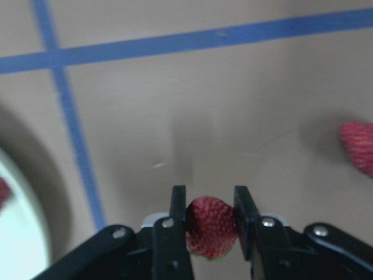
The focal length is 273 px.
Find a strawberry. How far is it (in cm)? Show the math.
Pixel: (210, 227)
Endpoints: (212, 258), (213, 197)
Apparent size = sqrt((213 - 212)^2 + (258 - 197)^2) = 61 px
Real size ≈ 3.1 cm
Depth = focal length * real size / apparent size = 273 * 3.1 / 61 = 13.9 cm
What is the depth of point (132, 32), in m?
0.155
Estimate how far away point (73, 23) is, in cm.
15.5
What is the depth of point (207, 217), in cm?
13.7
